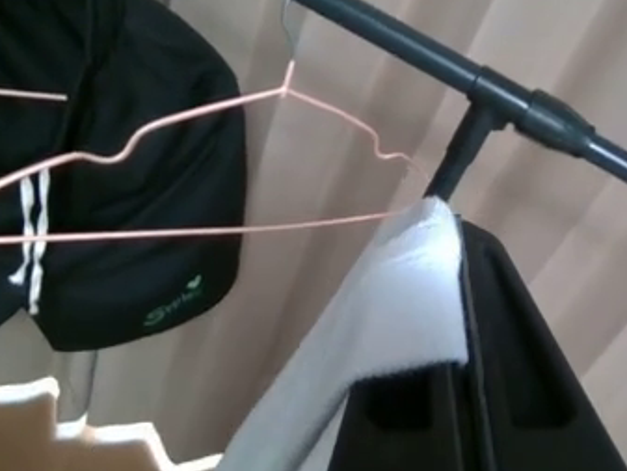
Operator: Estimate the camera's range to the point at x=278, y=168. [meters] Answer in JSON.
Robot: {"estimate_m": 0.968}
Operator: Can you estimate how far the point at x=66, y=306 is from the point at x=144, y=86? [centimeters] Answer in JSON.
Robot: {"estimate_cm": 29.4}
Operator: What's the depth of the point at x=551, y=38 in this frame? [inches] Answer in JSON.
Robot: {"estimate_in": 29.1}
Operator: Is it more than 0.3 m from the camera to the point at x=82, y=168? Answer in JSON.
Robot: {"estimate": true}
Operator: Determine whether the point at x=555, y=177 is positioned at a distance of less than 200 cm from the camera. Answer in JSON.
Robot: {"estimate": true}
